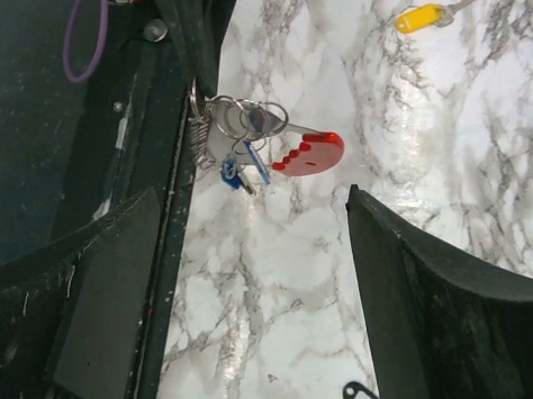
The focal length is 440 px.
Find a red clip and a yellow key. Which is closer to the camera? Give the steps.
Red clip: pixel (321, 151), depth ≈ 24.8 cm
Yellow key: pixel (428, 14), depth ≈ 46.7 cm
Comparison: 24.8 < 46.7
Closer: red clip
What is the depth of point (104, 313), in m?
0.10
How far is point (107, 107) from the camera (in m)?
0.51
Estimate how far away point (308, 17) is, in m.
0.50
